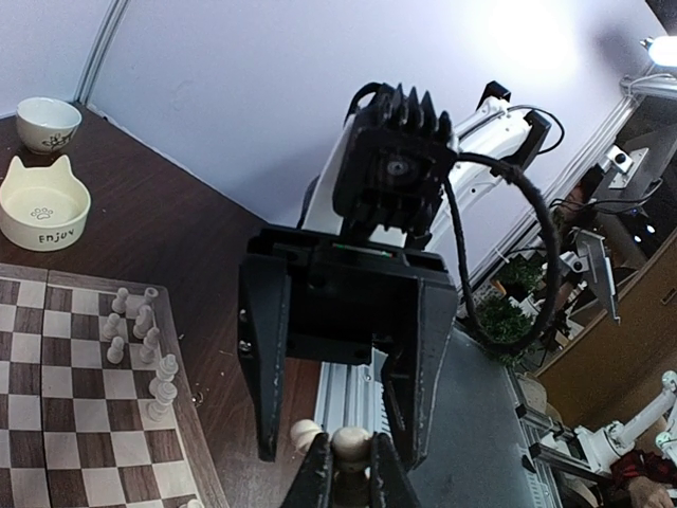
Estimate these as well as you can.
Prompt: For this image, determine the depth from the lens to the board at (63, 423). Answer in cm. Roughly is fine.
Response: Roughly 20 cm.

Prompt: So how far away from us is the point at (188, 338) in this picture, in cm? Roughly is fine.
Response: Roughly 38 cm.

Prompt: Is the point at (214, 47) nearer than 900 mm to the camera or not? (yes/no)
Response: Yes.

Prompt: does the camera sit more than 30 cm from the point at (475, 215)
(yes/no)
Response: Yes.

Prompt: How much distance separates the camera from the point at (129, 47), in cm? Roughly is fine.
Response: Roughly 58 cm.

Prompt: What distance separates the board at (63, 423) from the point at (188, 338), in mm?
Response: Roughly 189 mm.

